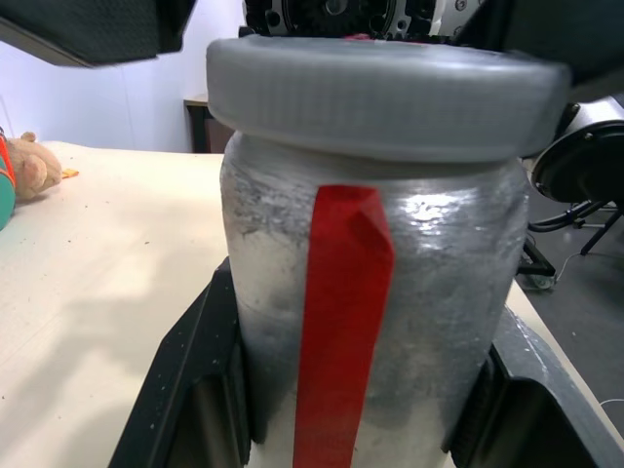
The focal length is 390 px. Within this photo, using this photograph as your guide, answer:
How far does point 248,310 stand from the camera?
60 mm

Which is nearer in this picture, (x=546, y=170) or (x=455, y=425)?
(x=455, y=425)

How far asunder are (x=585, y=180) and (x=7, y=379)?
377 mm

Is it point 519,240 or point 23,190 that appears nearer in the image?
point 519,240

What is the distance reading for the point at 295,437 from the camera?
0.206ft

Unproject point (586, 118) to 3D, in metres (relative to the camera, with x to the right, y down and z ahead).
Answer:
(0.170, -0.073, 0.234)

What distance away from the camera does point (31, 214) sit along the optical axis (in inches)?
16.09

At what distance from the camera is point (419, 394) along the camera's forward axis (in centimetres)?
5.8

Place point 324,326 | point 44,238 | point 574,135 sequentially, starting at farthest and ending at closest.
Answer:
point 44,238
point 574,135
point 324,326

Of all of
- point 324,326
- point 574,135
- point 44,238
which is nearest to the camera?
point 324,326

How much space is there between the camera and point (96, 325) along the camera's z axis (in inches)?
10.60

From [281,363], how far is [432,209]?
3.2 cm

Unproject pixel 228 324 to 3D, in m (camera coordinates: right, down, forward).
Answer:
(-0.014, 0.015, 0.065)

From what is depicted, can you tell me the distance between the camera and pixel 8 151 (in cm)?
37.5

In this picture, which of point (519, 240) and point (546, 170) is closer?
point (519, 240)

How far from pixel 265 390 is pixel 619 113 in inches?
10.62

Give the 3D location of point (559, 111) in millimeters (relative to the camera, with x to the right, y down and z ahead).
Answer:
(36, -18, 55)

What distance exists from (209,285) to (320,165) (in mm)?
36

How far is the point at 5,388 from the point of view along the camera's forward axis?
0.221 meters

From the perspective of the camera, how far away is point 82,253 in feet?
1.159

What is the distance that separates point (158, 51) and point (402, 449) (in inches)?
3.14

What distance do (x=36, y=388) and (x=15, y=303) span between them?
0.097 m

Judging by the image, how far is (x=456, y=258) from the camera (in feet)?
0.176
